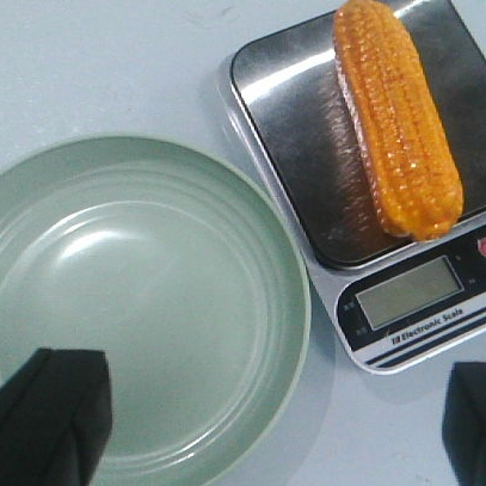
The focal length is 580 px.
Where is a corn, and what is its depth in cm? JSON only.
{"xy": [417, 191], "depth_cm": 26.5}
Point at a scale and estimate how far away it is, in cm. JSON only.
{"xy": [401, 299], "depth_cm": 30.2}
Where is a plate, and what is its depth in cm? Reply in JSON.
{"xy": [130, 247], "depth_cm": 31.9}
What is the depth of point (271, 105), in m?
0.31
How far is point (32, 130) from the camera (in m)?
0.34
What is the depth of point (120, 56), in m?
0.36
